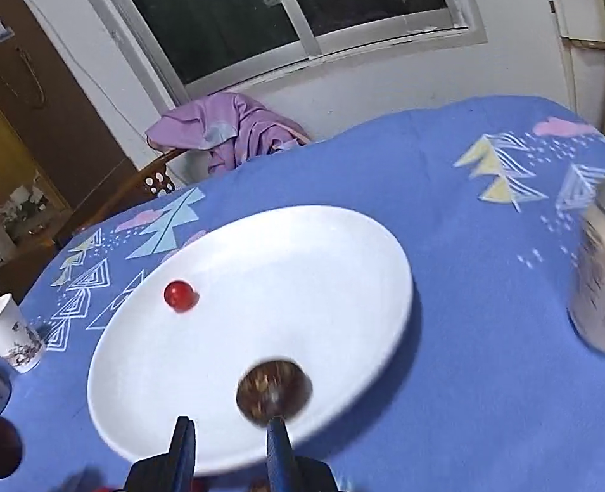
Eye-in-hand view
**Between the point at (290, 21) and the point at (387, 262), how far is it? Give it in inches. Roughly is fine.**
50 in

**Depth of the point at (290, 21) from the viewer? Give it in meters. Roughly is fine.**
1.24 m

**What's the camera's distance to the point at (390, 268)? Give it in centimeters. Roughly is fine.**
26 cm

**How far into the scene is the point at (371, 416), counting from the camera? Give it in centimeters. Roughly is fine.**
21 cm

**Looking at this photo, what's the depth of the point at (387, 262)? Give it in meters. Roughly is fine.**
0.27 m

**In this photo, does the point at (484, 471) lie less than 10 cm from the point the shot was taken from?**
no

